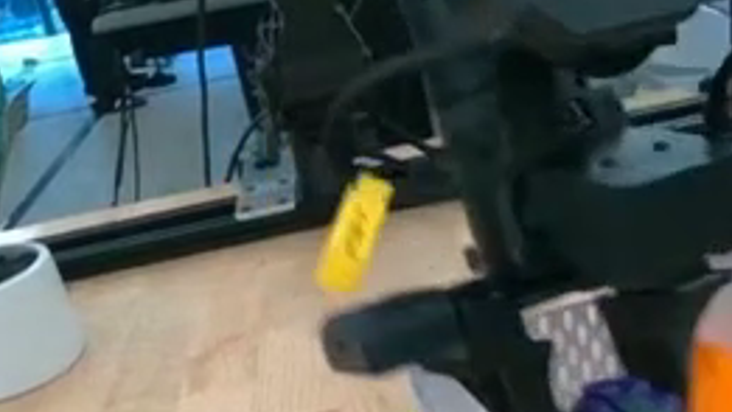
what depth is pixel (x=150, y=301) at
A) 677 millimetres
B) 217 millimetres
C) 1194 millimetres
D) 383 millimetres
A
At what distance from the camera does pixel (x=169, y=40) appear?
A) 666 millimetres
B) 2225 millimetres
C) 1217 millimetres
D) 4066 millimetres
C
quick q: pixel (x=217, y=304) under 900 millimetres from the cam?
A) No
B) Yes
B
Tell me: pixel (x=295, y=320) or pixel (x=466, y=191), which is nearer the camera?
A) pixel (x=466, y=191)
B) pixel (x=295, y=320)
A
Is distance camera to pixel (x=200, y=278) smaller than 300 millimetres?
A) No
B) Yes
A
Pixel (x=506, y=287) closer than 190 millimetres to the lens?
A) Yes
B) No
B
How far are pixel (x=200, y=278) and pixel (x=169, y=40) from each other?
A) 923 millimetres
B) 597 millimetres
B
